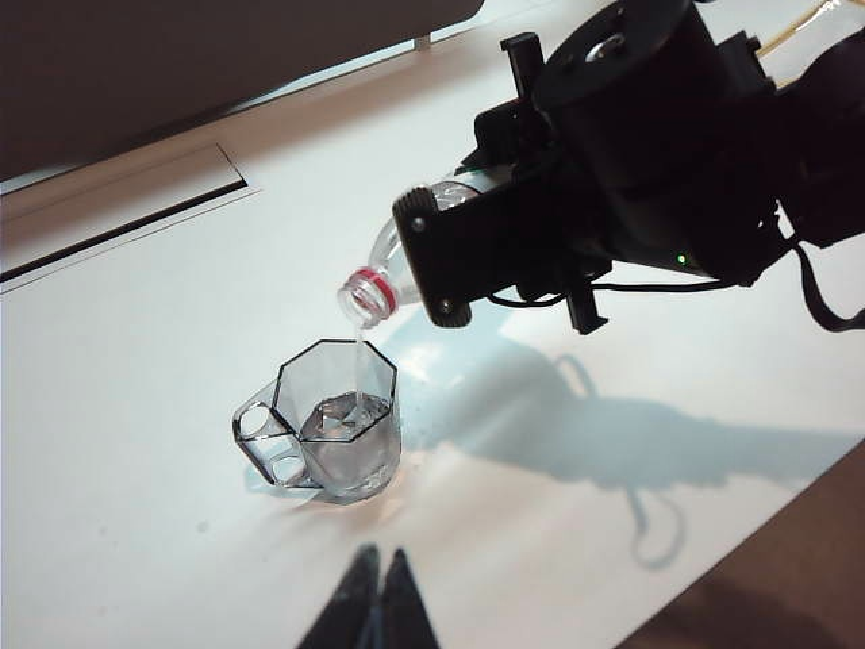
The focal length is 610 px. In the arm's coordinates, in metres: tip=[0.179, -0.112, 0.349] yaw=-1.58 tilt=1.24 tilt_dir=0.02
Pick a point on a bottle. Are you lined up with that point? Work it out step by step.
Bottle: pixel (373, 291)
Going straight down, the gripper lands: below the image
Error right in the image: about -0.042 m
Error up in the image: about 0.204 m
Image right, in the arm's axes = (cos(yaw), sin(yaw)) = (cos(-1.58), sin(-1.58)) = (-0.009, -1.000)
Image up, in the arm's axes = (-sin(yaw), cos(yaw)) = (1.000, -0.009)
Move = error right * image right + error up * image up = -0.042 * (-0.009, -1.000) + 0.204 * (1.000, -0.009) = (0.204, 0.040) m
Target = tip + move = (0.179, -0.112) + (0.204, 0.040) = (0.383, -0.072) m
Length of the move = sqrt(0.204^2 + 0.040^2) = 0.208 m
Lined up (within 0.02 m)? 0.208 >= 0.02, so no
